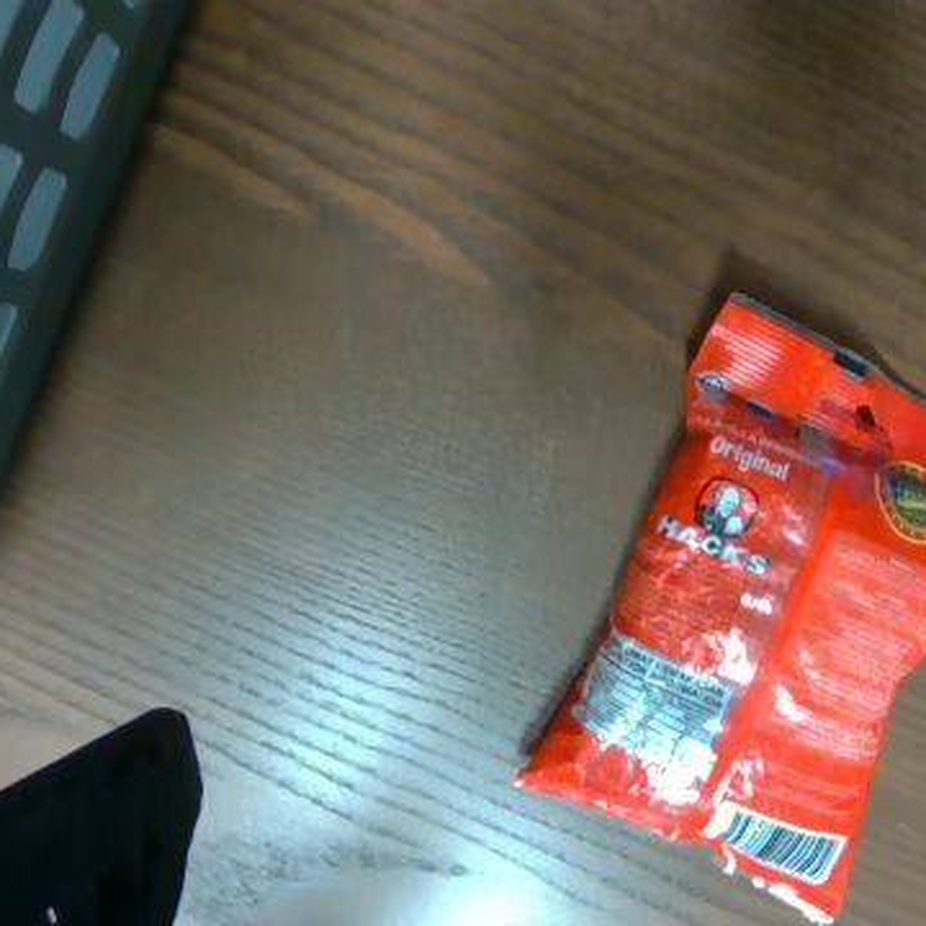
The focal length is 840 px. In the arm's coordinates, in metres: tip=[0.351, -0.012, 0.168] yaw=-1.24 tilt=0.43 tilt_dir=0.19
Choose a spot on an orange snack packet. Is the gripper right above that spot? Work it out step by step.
Orange snack packet: at (837, 497)
Where the gripper would land: (532, 550)
Error right in the picture ≈ 0.089 m
Error up in the picture ≈ 0.021 m
Picture right, in the arm's axes = (cos(yaw), sin(yaw)) = (cos(-1.24), sin(-1.24)) = (0.325, -0.946)
Picture up, in the arm's axes = (-sin(yaw), cos(yaw)) = (0.946, 0.325)
Move = error right × picture right + error up × picture up = 0.089 × (0.325, -0.946) + 0.021 × (0.946, 0.325) = (0.049, -0.077) m
Goal = tip + move = (0.351, -0.012) + (0.049, -0.077) = (0.400, -0.089) m
Distance to move = √(0.049² + (-0.077)²) = 0.091 m
Lined up (within 0.02 m)? 0.091 ≥ 0.02, so no
